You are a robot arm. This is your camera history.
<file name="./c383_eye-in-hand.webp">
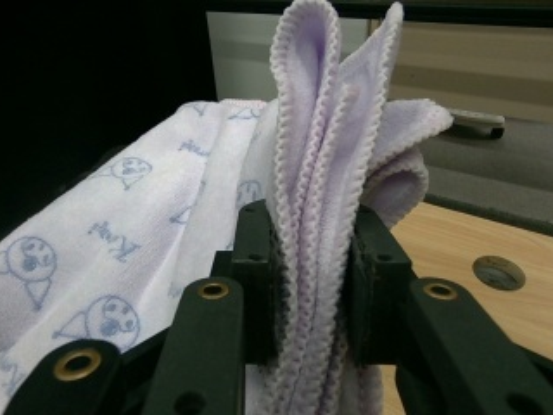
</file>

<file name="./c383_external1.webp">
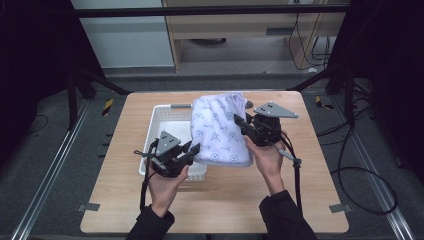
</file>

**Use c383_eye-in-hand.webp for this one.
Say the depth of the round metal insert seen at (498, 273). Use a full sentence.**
The camera is separated from the round metal insert seen at (498, 273) by 39.6 cm.

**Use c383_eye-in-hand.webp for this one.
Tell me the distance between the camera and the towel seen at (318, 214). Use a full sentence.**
The photo places the towel seen at (318, 214) at a depth of 8.9 cm.

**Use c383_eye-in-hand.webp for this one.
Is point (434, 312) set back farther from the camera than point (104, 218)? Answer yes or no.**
no

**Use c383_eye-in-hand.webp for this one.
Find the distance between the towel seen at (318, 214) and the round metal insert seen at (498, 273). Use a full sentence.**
Between the towel seen at (318, 214) and the round metal insert seen at (498, 273), the distance is 38.6 cm.

